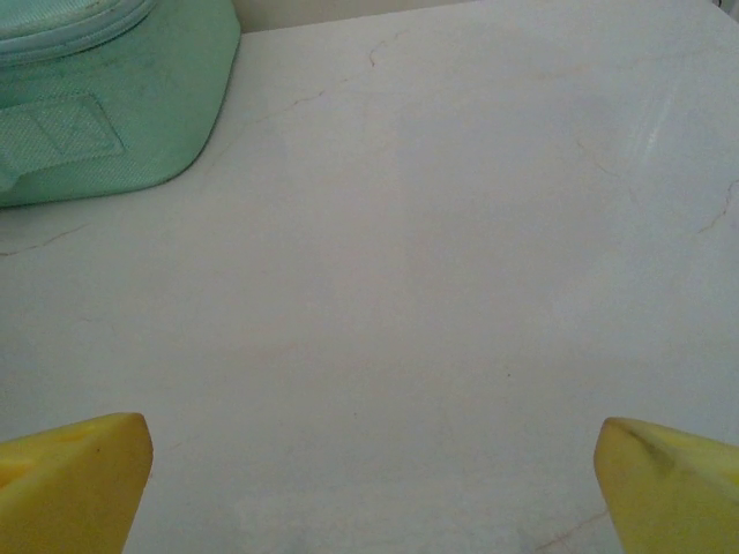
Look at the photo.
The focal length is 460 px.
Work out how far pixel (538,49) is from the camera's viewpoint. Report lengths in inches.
12.0 in
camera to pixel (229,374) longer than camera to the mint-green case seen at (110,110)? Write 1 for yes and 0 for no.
0
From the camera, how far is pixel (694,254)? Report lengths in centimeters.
18.6 cm
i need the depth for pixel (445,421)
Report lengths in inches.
6.1 in
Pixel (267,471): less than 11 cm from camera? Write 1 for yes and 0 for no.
0
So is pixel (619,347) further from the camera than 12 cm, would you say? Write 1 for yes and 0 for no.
1
